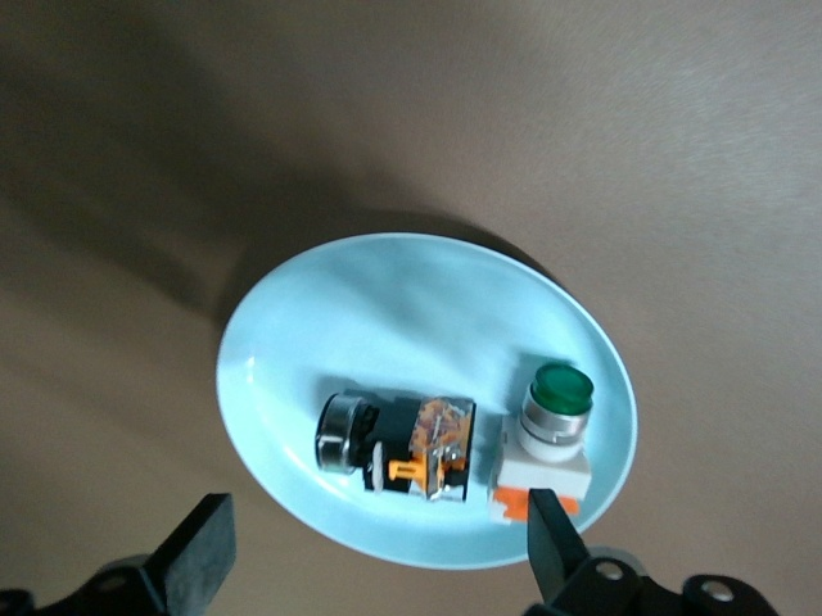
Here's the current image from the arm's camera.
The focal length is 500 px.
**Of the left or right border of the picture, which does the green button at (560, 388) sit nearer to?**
right

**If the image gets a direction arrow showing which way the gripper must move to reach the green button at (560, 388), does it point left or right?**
right

